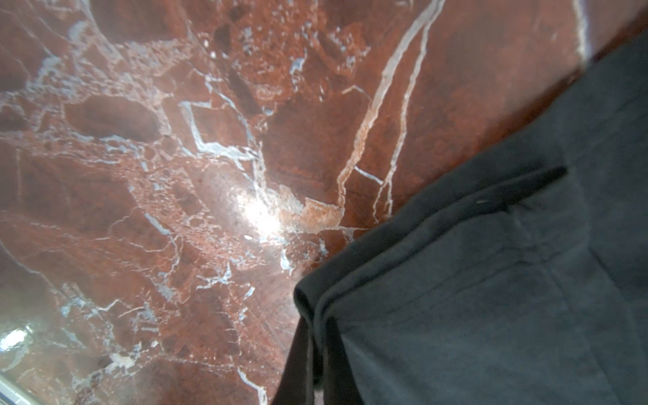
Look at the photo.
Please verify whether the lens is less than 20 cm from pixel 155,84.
Yes.
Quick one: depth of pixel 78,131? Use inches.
I'd say 3.7 in.
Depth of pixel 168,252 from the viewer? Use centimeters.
That's 10.7 cm.
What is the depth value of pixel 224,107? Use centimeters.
It's 8.7 cm away.
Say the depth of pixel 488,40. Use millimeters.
It's about 75 mm away.
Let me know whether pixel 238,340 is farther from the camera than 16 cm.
No.
